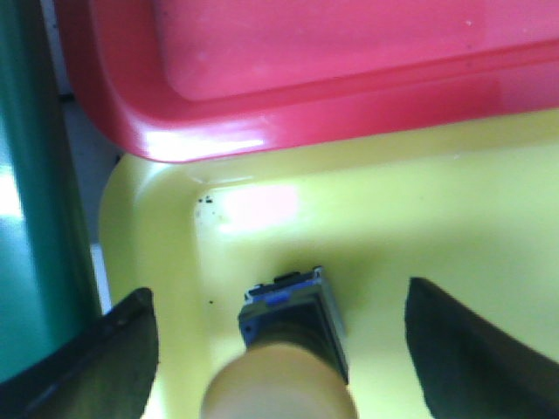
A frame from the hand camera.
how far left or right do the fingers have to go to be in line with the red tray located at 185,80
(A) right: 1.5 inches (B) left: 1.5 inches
(B) left: 1.5 inches
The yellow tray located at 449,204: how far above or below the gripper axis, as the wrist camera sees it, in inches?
Up: 0.4 inches
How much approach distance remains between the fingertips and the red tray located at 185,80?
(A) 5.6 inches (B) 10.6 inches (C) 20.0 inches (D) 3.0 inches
(D) 3.0 inches
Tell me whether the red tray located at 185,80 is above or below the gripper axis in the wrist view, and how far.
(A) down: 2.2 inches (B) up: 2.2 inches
(B) up: 2.2 inches
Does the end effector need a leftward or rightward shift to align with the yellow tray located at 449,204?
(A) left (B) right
(B) right
